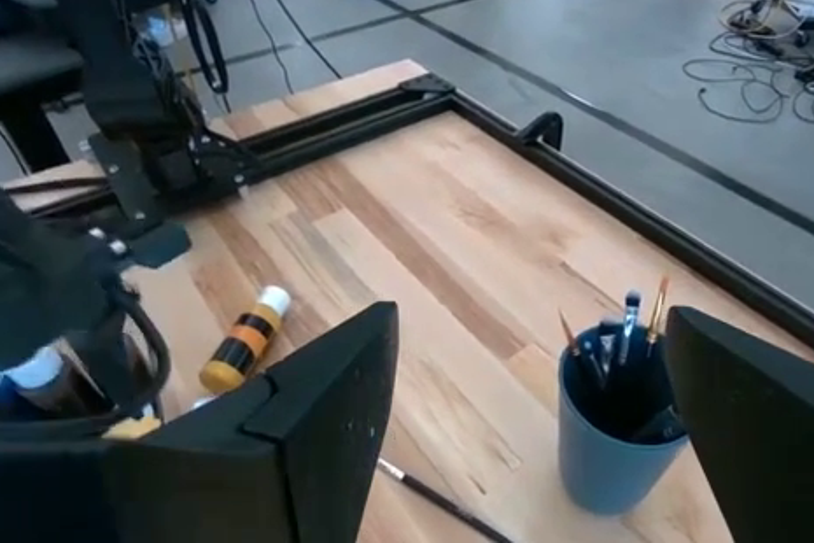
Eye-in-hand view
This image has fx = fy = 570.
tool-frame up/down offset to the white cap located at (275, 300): 17.8 centimeters down
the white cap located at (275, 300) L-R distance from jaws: 19.1 centimeters to the left
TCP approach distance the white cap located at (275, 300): 35.2 centimeters
